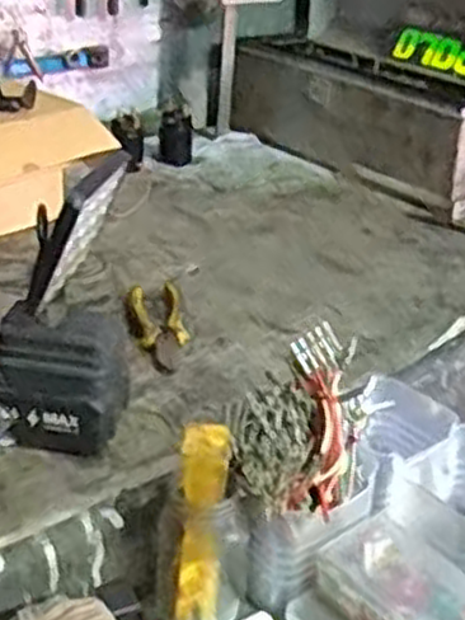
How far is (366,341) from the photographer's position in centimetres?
93.1

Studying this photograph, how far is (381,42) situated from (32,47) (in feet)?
1.969

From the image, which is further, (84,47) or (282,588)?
(84,47)

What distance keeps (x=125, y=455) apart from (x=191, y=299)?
252 millimetres

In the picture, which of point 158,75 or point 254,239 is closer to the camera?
point 254,239

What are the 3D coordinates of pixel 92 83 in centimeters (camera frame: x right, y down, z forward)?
(-20.7, -33.4, 134.4)

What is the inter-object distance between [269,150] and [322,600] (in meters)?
0.858

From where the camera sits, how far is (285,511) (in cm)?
65.6

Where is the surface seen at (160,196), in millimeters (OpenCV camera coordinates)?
(-96, -153, 1239)

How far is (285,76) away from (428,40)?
25.0 cm

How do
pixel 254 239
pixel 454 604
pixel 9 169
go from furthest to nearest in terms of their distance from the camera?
pixel 254 239
pixel 9 169
pixel 454 604

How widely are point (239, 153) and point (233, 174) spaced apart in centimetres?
9.1

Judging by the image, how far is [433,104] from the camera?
1.207 meters

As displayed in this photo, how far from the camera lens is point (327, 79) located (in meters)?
1.331

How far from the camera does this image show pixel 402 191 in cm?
128.2

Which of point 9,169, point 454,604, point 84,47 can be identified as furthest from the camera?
point 84,47

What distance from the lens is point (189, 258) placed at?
1063 mm

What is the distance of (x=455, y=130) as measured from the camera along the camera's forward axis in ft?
3.864

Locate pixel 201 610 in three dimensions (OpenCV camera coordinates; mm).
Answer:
(-21, 208, 695)

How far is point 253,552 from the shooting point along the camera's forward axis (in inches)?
27.31

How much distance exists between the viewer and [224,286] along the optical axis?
3.314 feet

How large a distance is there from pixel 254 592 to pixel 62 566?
5.40 inches

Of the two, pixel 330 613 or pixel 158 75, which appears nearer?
pixel 330 613
